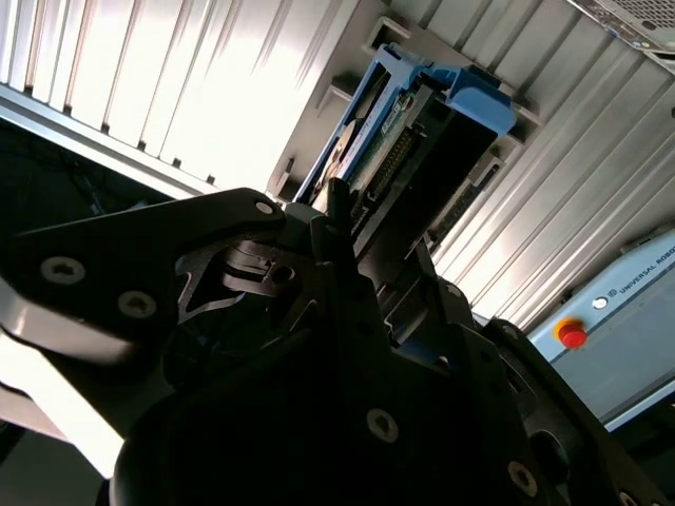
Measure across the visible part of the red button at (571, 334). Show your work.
Physical span ≈ 3.1 cm
Opposite edges: (563, 326), (582, 345)
Span in the image = sqrt((582 - 563)^2 + (345 - 326)^2) = 27 px
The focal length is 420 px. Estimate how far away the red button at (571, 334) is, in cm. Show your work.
Distance = focal length * physical span / span in the image = 420 * 3.1 / 27 = 48.2 cm
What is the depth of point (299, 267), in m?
0.11
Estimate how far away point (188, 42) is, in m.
0.40
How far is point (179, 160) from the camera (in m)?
0.46
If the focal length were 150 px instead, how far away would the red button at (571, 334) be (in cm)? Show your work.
Distance = focal length * physical span / span in the image = 150 * 3.1 / 27 = 17.2 cm
